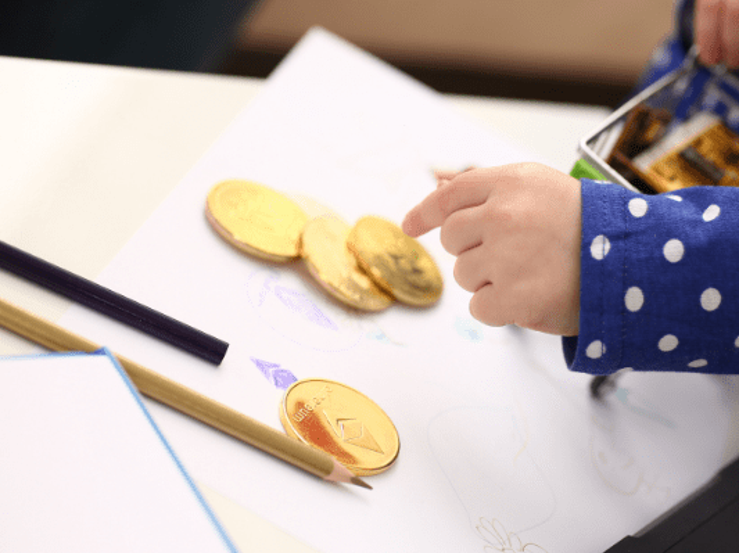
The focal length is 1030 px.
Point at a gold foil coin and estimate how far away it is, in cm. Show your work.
Position in the image: (341, 424)
Endpoints: (286, 392), (397, 456)
Apparent size = sqrt((397 - 286)**2 + (456 - 392)**2) = 128 px
Actual size ~ 3.9 cm
Distance = focal length * actual size / apparent size = 1030 * 3.9 / 128 = 31.4 cm
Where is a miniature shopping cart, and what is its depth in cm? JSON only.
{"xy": [732, 136], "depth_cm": 38.2}
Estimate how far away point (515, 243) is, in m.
0.315
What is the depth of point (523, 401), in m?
0.346
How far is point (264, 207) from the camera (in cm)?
35.3
